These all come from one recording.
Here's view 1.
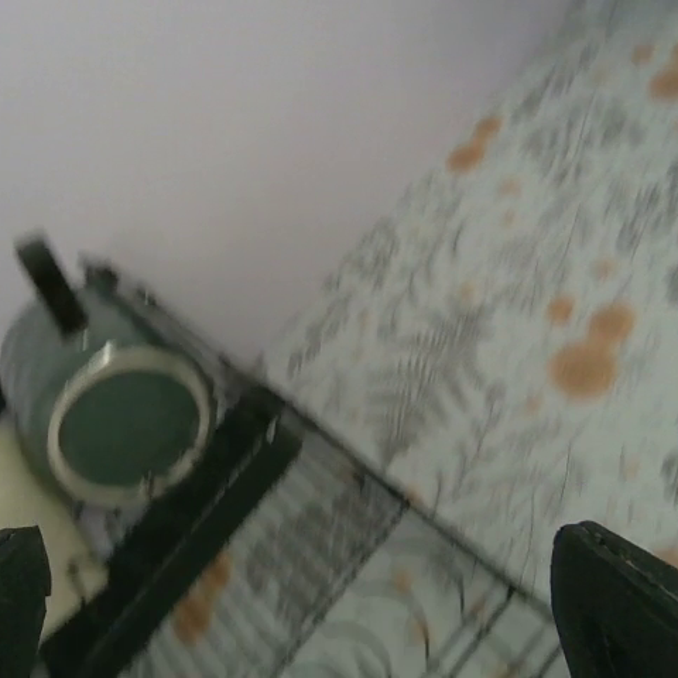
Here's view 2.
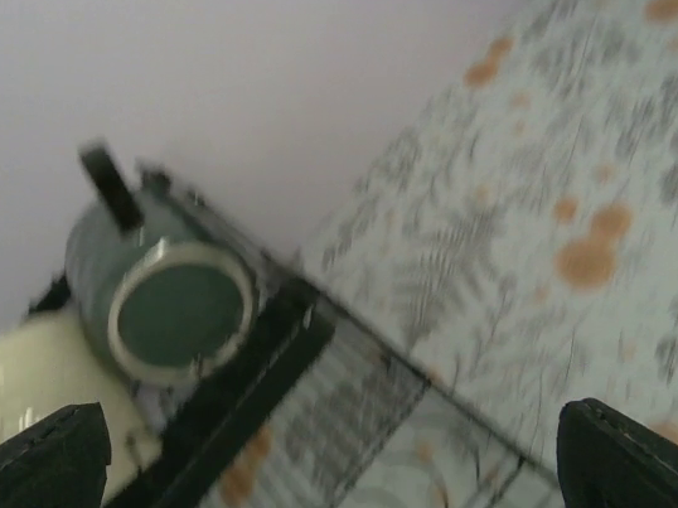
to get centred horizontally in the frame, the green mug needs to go right.
